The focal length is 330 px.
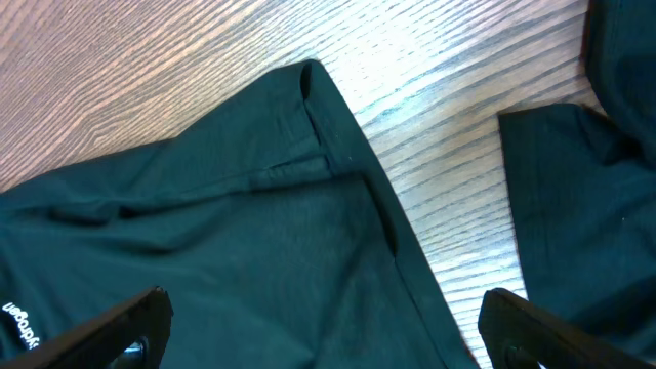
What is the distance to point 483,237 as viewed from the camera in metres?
0.218

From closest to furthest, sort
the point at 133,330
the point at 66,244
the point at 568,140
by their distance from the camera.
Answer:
the point at 133,330, the point at 568,140, the point at 66,244

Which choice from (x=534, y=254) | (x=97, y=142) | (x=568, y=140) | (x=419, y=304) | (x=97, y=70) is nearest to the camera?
(x=568, y=140)

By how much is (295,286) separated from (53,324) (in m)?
0.308

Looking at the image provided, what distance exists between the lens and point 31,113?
30.2 centimetres

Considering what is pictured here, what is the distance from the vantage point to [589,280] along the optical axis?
0.203 metres

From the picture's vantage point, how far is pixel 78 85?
0.278 meters

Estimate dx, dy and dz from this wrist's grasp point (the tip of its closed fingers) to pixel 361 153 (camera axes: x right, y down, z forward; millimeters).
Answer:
(25, -55, 129)

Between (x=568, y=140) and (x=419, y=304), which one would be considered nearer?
(x=568, y=140)

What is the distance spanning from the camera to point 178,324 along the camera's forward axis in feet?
1.026

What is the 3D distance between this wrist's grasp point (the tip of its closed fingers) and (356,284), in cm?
16.3

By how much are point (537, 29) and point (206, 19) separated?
0.678 ft

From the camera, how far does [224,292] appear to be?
0.939ft

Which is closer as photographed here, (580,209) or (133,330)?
(133,330)

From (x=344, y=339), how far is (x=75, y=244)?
0.897 feet

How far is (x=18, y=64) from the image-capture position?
289 millimetres

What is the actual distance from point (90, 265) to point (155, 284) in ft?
0.248

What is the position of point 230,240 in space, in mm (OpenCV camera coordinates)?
(-77, 46, 269)

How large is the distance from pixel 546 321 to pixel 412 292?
0.591 ft

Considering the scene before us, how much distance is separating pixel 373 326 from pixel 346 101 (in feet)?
0.555

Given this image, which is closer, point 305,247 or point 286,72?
point 286,72

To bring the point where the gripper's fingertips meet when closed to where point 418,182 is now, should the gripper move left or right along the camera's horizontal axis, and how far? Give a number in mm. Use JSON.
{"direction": "right", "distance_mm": 62}

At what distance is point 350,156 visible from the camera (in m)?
0.226

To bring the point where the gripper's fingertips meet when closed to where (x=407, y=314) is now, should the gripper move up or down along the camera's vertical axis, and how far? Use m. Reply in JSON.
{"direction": "down", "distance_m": 0.063}

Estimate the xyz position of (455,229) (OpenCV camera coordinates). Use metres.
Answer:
(0.087, 0.031, 0.221)

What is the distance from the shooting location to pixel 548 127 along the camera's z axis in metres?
0.188

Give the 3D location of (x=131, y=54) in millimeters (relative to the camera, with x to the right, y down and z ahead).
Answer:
(-149, -99, 255)
